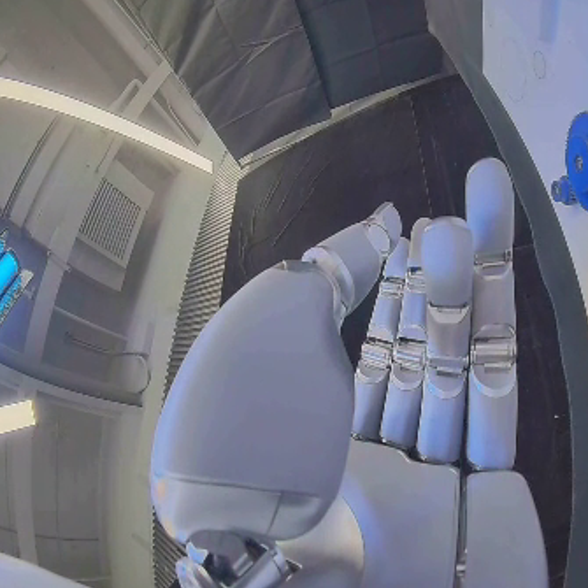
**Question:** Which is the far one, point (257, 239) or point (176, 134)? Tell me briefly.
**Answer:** Point (176, 134), it's more distant.

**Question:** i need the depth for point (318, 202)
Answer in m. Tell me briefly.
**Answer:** 1.11m.

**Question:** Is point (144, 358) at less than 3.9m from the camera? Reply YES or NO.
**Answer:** YES.

